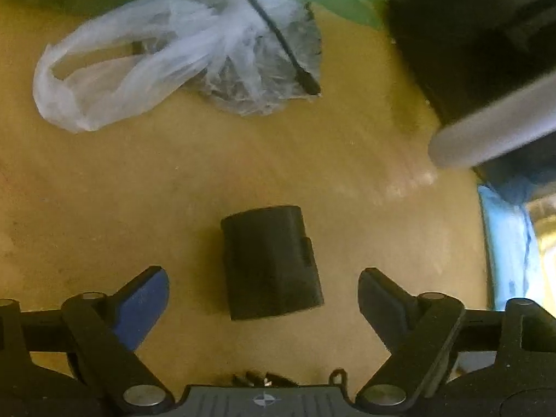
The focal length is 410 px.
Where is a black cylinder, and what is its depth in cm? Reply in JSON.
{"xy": [271, 263], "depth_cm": 16.5}
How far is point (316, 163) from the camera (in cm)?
23.8
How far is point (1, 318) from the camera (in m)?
0.078
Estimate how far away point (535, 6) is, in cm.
20.6
